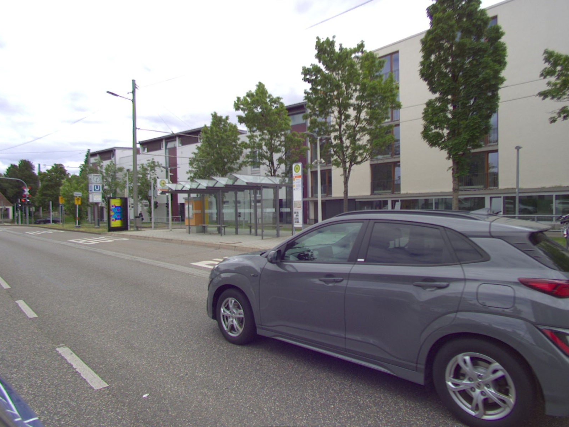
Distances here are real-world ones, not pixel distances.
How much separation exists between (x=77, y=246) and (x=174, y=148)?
31979 millimetres

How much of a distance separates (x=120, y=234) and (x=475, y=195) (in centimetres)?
2204

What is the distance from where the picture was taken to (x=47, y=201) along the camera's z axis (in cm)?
6020

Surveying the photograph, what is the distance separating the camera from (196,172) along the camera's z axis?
36873 mm

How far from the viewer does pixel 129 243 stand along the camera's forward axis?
17760 millimetres

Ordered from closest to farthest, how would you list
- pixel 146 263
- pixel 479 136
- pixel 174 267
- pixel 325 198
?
pixel 174 267, pixel 146 263, pixel 479 136, pixel 325 198

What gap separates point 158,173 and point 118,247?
108ft

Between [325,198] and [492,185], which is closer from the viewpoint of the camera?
[492,185]

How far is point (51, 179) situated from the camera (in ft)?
199

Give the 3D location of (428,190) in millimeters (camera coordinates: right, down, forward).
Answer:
(10192, -1566, 25085)

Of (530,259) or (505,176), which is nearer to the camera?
(530,259)

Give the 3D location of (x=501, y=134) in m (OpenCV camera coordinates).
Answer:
(13.34, -4.69, 21.77)

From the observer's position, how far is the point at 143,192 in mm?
43620

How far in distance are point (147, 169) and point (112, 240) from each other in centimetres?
3106

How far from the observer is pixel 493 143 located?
22312 mm

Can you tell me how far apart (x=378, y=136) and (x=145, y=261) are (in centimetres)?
1518

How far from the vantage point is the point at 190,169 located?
43208 millimetres

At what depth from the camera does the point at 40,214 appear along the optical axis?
72966mm

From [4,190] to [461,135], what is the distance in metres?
86.1

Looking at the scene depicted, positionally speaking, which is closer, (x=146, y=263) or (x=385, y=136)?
(x=146, y=263)

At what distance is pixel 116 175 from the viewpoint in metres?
53.5

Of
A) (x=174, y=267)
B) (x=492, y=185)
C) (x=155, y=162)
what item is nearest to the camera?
(x=174, y=267)

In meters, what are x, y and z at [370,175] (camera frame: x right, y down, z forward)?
(6.88, -2.98, 28.52)
